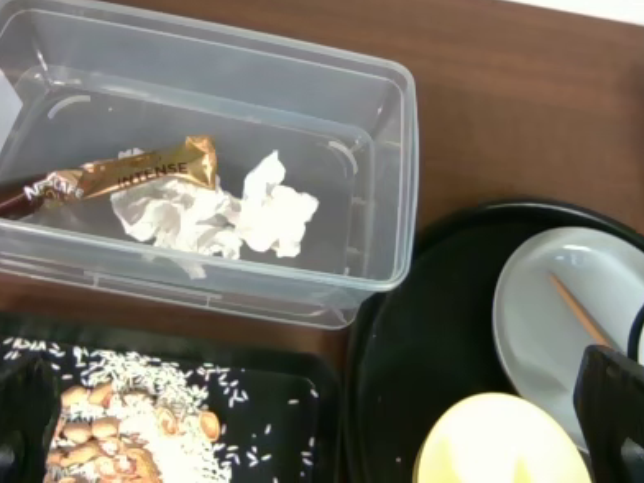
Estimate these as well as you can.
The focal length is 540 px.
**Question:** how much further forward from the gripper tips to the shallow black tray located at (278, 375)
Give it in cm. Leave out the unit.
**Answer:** 22.2

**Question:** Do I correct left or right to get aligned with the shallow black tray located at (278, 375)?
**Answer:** left

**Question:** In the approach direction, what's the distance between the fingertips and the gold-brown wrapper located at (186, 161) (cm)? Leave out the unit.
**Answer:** 30.1

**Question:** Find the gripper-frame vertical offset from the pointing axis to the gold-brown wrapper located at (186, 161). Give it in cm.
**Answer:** down 8.8

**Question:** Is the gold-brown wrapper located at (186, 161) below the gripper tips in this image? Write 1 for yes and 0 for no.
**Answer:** 0

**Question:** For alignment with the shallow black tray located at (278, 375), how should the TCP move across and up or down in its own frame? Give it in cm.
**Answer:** left 3.2; down 22.5

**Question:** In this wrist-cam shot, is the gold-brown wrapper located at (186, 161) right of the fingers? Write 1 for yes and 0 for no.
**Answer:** 0

